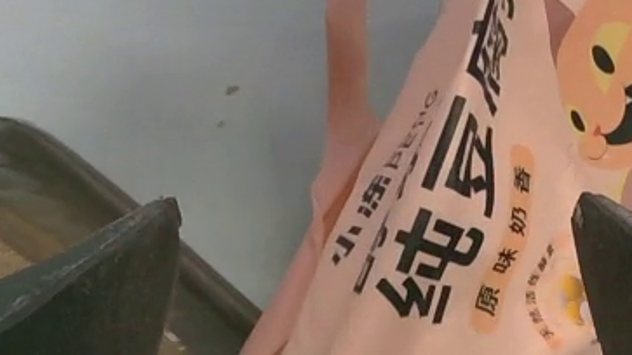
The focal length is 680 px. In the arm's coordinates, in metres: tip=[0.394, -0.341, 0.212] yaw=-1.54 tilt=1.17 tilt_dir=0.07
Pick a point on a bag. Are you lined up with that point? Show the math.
Bag: at (430, 294)
Where the gripper would land, going straight down: (397, 217)
Gap right in the picture ~ 0.008 m
Gap up in the picture ~ -0.020 m
Picture right, in the arm's axes = (cos(yaw), sin(yaw)) = (cos(-1.54), sin(-1.54)) = (0.031, -1.000)
Picture up, in the arm's axes = (-sin(yaw), cos(yaw)) = (1.000, 0.031)
Move = gap right * picture right + gap up * picture up = 0.008 * (0.031, -1.000) + (-0.020) * (1.000, 0.031) = (-0.020, -0.009) m
Target = tip + move = (0.394, -0.341) + (-0.020, -0.009) = (0.374, -0.350) m
Distance to move = sqrt((-0.020)**2 + (-0.009)**2) = 0.022 m
Lined up (within 0.02 m)? 0.022 >= 0.02, so no
